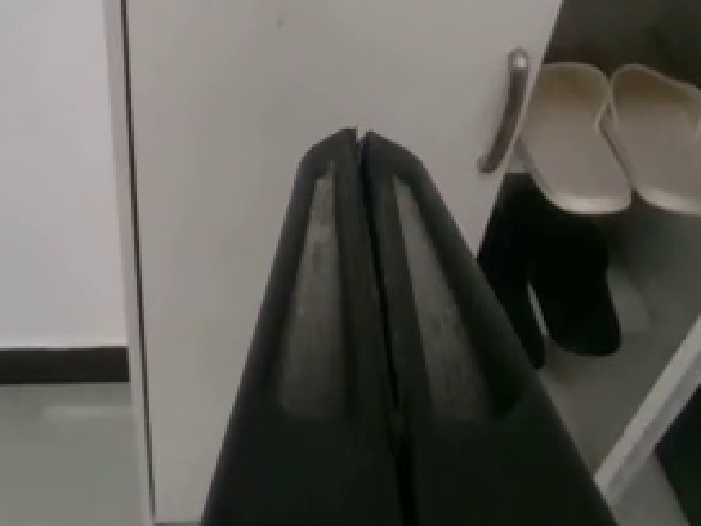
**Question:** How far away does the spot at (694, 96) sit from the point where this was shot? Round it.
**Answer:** 26 in

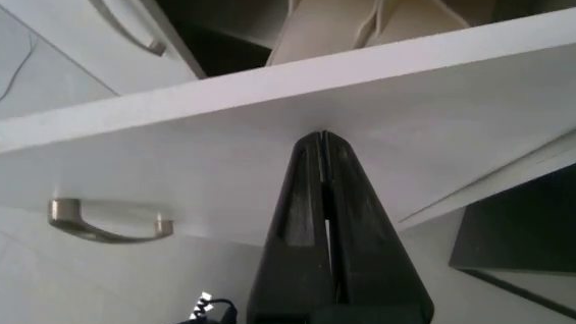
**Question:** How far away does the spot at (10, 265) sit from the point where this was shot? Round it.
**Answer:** 43 in

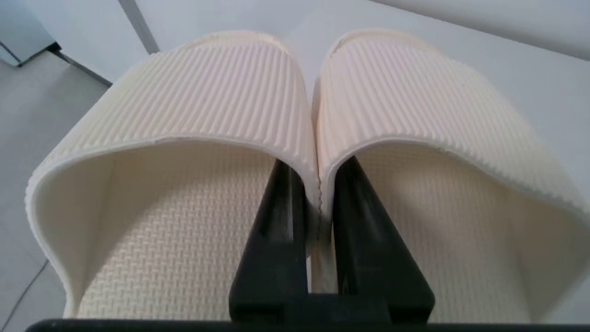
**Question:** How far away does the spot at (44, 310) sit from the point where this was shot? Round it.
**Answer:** 42 in

